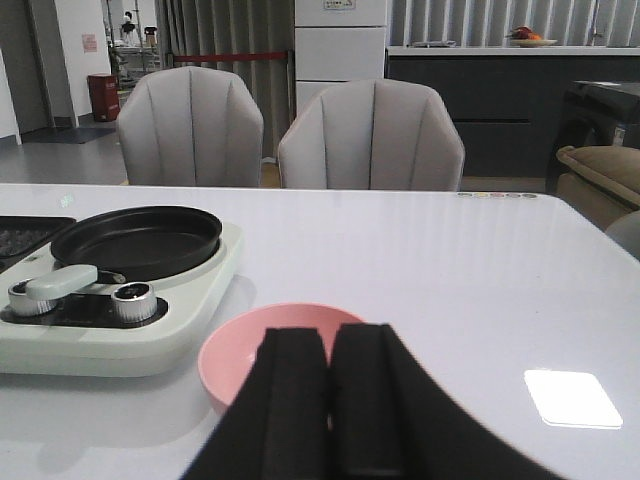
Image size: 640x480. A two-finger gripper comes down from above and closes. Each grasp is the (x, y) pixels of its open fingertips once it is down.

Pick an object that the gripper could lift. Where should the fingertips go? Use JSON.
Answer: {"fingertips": [[84, 310], [185, 304]]}

